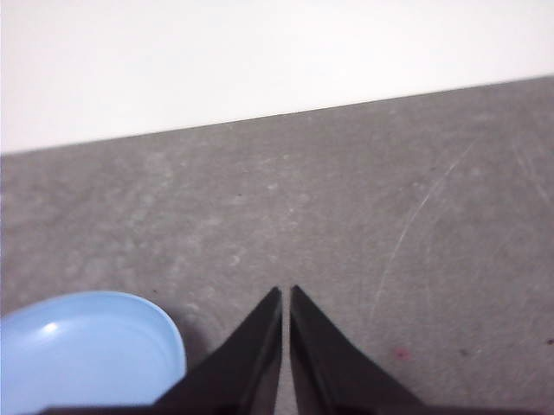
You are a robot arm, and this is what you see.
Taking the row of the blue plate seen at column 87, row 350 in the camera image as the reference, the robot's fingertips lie above it.
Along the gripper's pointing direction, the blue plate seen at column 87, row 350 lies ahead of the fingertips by 12.8 cm.
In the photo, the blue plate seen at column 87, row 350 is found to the left of the gripper.
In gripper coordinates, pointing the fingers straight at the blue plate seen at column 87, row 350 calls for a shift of 14.6 cm to the left and 13.2 cm down.
